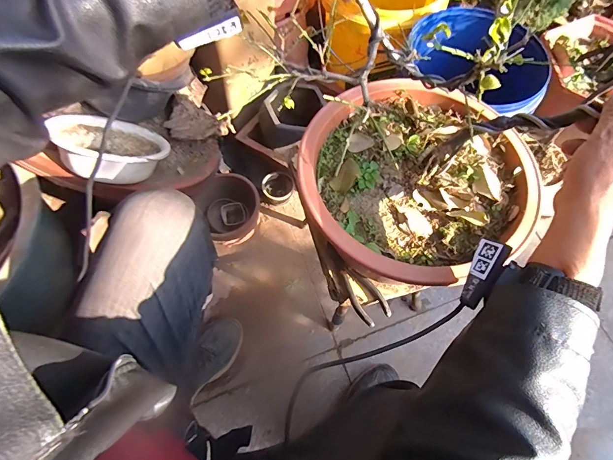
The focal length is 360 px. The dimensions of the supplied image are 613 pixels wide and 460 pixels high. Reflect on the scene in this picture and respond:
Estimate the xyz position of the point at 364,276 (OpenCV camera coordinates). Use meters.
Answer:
(0.093, 0.074, 0.569)

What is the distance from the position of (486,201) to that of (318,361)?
1.809 feet

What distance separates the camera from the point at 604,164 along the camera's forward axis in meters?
0.294

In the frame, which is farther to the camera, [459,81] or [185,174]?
[185,174]

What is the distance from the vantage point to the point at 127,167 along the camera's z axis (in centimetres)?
67.0

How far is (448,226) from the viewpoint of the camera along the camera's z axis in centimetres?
45.1

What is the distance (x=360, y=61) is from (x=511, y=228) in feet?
2.253

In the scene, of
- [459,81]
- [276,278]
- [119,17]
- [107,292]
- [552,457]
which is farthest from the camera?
[276,278]

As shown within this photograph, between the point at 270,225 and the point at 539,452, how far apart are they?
816 millimetres

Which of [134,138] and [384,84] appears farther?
[134,138]

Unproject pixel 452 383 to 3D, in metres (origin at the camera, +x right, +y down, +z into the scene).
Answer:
(0.125, 0.130, 0.301)

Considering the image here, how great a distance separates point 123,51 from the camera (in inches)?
11.63

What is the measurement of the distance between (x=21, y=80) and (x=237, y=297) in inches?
27.96

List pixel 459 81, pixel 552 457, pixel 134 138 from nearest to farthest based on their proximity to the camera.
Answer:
pixel 552 457
pixel 459 81
pixel 134 138

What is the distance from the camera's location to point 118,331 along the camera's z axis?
1.601 feet

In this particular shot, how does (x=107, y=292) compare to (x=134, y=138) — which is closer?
(x=107, y=292)

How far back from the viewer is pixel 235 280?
0.935m

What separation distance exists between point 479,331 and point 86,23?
396 millimetres

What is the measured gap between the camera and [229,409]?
0.804m

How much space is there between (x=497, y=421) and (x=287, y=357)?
24.92 inches

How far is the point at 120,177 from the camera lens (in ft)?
2.242

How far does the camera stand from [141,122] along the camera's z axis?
0.812 m

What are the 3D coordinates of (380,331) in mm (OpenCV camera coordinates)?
(183, 248, 872)
